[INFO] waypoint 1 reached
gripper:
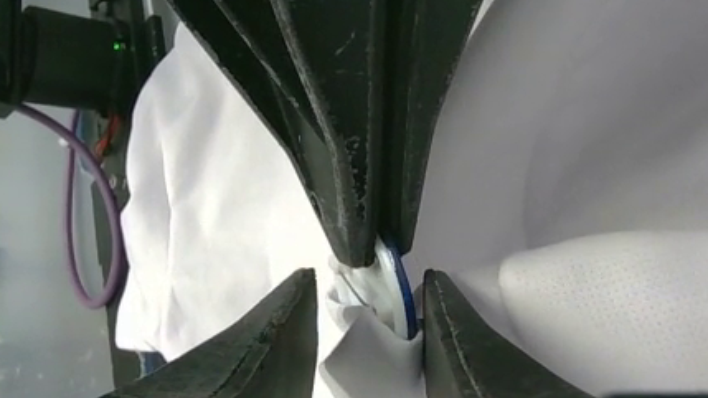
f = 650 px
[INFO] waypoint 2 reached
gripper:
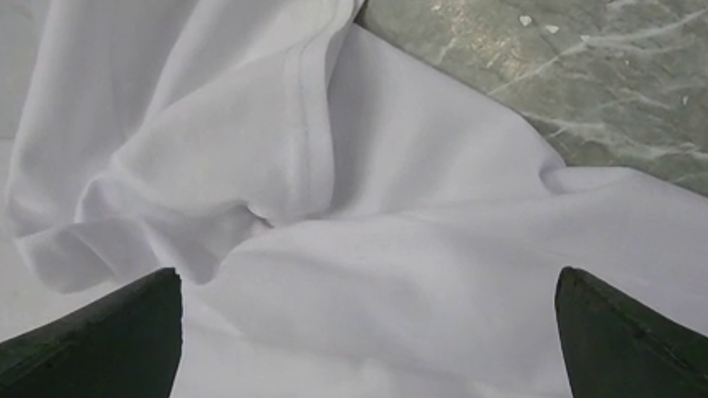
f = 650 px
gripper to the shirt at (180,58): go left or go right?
left
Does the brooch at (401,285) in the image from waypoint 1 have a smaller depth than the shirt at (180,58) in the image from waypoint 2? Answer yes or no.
yes
